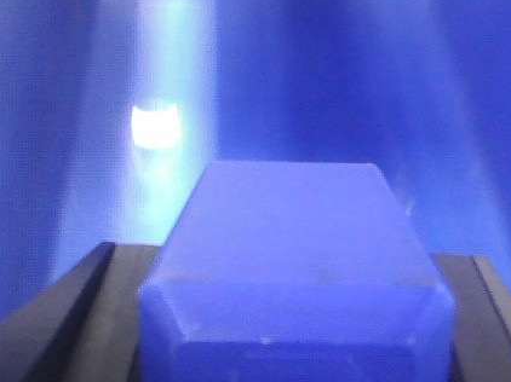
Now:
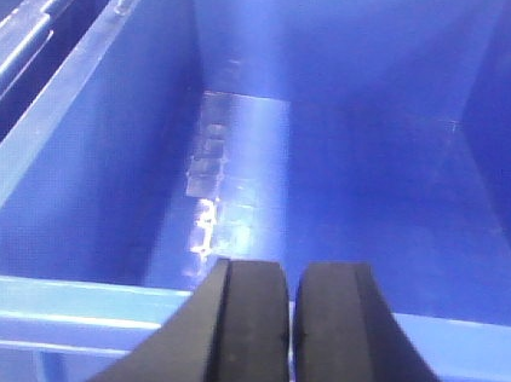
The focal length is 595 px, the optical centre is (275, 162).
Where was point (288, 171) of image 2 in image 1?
[218, 109]
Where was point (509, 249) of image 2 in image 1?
[489, 194]
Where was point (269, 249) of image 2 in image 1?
hidden
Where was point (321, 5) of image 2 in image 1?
out of view
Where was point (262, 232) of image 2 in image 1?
hidden
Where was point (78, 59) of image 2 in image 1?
out of view
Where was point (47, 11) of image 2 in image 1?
out of view
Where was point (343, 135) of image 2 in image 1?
[286, 41]
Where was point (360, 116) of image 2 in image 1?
[306, 5]
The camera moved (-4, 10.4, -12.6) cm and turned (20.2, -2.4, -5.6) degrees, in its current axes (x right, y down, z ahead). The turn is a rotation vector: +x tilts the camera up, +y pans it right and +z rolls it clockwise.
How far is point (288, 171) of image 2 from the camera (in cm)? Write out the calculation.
Match in image 1: (218, 109)
Lens distortion: small
Corrected for the turn = (218, 109) rotated by (-20.2, 2.4, 5.6) degrees = (237, 318)
Parallax in y = 318 - 171 = 147 px
Pixels from centre = 318 - 162 = 156 px
Depth = (focal length * move down - pixels from centre * move ahead) / parallax = (595 * 10.4 - 156 * (-12.6)) / 147 = (6188 - (-1965.6)) / 147 = 8153.6 / 147 = 55.5 cm
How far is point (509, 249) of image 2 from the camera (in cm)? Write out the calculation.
Match in image 1: (489, 194)
Lens distortion: small
Corrected for the turn = (489, 194) rotated by (-20.2, 2.4, 5.6) degrees = (524, 446)
Parallax in y = 446 - 249 = 197 px
Pixels from centre = 446 - 162 = 284 px
Depth = (focal length * move down - pixels from centre * move ahead) / parallax = (595 * 10.4 - 284 * (-12.6)) / 197 = (6188 - (-3578.4)) / 197 = 9766.4 / 197 = 49.6 cm
